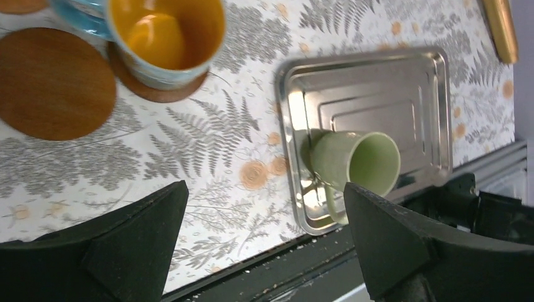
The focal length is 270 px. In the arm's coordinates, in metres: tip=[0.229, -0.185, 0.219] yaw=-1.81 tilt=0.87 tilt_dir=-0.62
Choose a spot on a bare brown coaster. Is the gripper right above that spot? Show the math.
Bare brown coaster: pixel (56, 72)
Going straight down, the gripper lands at: (198, 156)
Error right in the picture ≈ -0.140 m
Error up in the picture ≈ 0.089 m
Picture right, in the arm's axes = (cos(yaw), sin(yaw)) = (cos(-1.81), sin(-1.81)) = (-0.237, -0.972)
Picture up, in the arm's axes = (-sin(yaw), cos(yaw)) = (0.972, -0.237)
Move = error right × picture right + error up × picture up = -0.140 × (-0.237, -0.972) + 0.089 × (0.972, -0.237) = (0.120, 0.115) m
Target = tip + move = (0.229, -0.185) + (0.120, 0.115) = (0.349, -0.070) m
Distance to move = √(0.120² + 0.115²) = 0.166 m
Lined up (within 0.02 m)? 0.166 ≥ 0.02, so no
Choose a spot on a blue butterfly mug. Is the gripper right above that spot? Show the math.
Blue butterfly mug: pixel (167, 33)
Going straight down, the gripper lands at: (198, 156)
Error right in the picture ≈ -0.035 m
Error up in the picture ≈ 0.139 m
Picture right, in the arm's axes = (cos(yaw), sin(yaw)) = (cos(-1.81), sin(-1.81)) = (-0.237, -0.972)
Picture up, in the arm's axes = (-sin(yaw), cos(yaw)) = (0.972, -0.237)
Move = error right × picture right + error up × picture up = -0.035 × (-0.237, -0.972) + 0.139 × (0.972, -0.237) = (0.143, 0.001) m
Target = tip + move = (0.229, -0.185) + (0.143, 0.001) = (0.372, -0.184) m
Distance to move = √(0.143² + 0.001²) = 0.143 m
Lined up (within 0.02 m)? 0.143 ≥ 0.02, so no
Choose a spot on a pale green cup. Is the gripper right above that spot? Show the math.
Pale green cup: pixel (342, 148)
Going straight down, the gripper lands at: (198, 156)
Error right in the picture ≈ 0.163 m
Error up in the picture ≈ 0.010 m
Picture right, in the arm's axes = (cos(yaw), sin(yaw)) = (cos(-1.81), sin(-1.81)) = (-0.237, -0.972)
Picture up, in the arm's axes = (-sin(yaw), cos(yaw)) = (0.972, -0.237)
Move = error right × picture right + error up × picture up = 0.163 × (-0.237, -0.972) + 0.010 × (0.972, -0.237) = (-0.029, -0.161) m
Target = tip + move = (0.229, -0.185) + (-0.029, -0.161) = (0.200, -0.346) m
Distance to move = √((-0.029)² + (-0.161)²) = 0.164 m
Lined up (within 0.02 m)? 0.164 ≥ 0.02, so no
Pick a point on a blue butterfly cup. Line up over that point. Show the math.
Blue butterfly cup: pixel (85, 14)
Going straight down, the gripper lands at: (198, 156)
Error right in the picture ≈ -0.107 m
Error up in the picture ≈ 0.138 m
Picture right, in the arm's axes = (cos(yaw), sin(yaw)) = (cos(-1.81), sin(-1.81)) = (-0.237, -0.972)
Picture up, in the arm's axes = (-sin(yaw), cos(yaw)) = (0.972, -0.237)
Move = error right × picture right + error up × picture up = -0.107 × (-0.237, -0.972) + 0.138 × (0.972, -0.237) = (0.159, 0.071) m
Target = tip + move = (0.229, -0.185) + (0.159, 0.071) = (0.388, -0.114) m
Distance to move = √(0.159² + 0.071²) = 0.174 m
Lined up before moving (within 0.02 m)? 0.174 ≥ 0.02, so no
